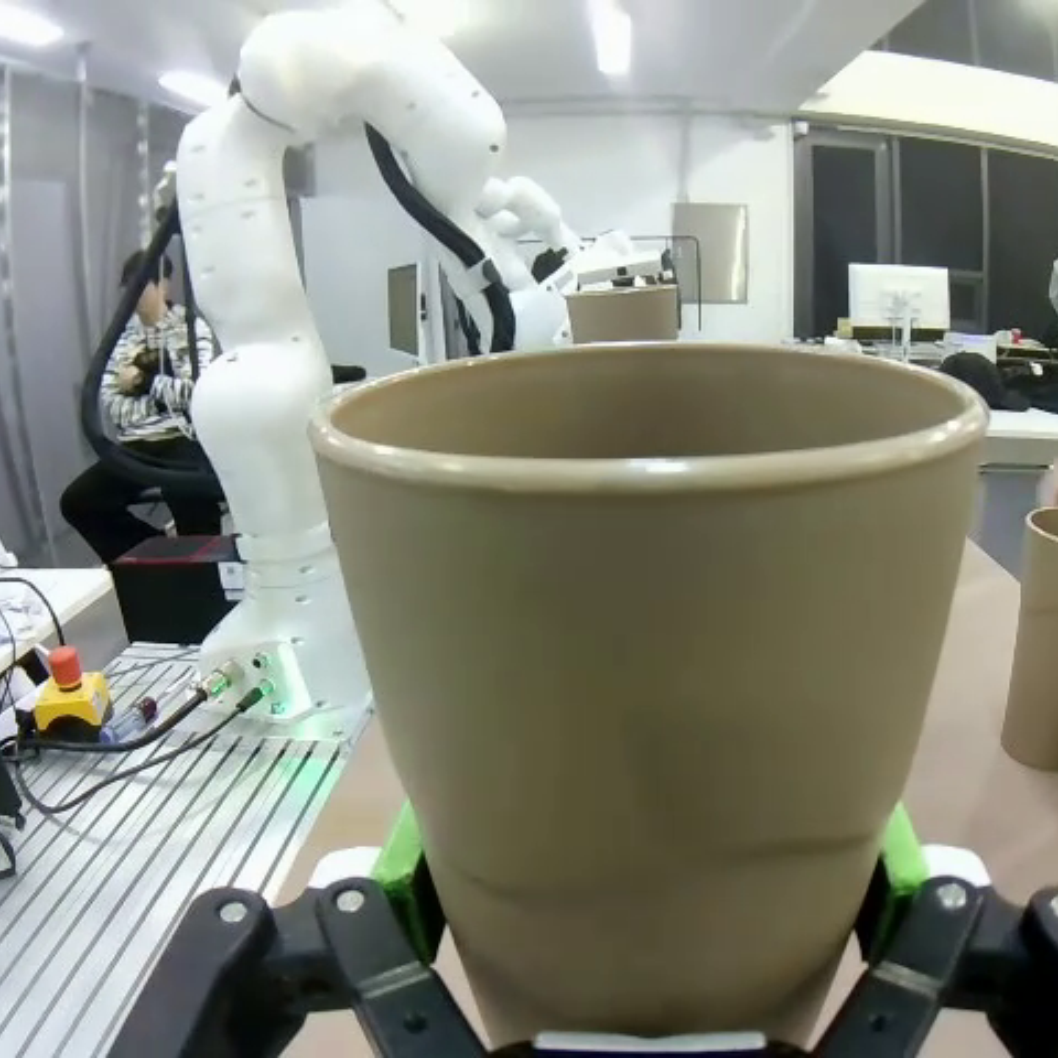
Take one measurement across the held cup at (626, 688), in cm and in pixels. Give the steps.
True size ≈ 6.1 cm
Opposite edges: (378, 704), (935, 669)
Size in the image = √((935 − 378)² + (704 − 669)²) = 558 px
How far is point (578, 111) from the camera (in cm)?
538.8
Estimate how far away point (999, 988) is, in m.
0.085
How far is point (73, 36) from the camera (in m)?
2.746
